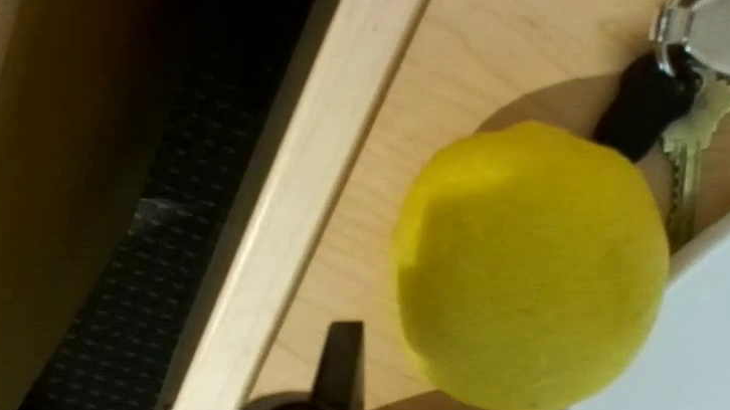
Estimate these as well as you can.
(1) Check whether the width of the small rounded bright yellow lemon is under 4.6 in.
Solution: Yes
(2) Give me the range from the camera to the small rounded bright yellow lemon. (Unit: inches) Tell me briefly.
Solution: Roughly 6.7 in.
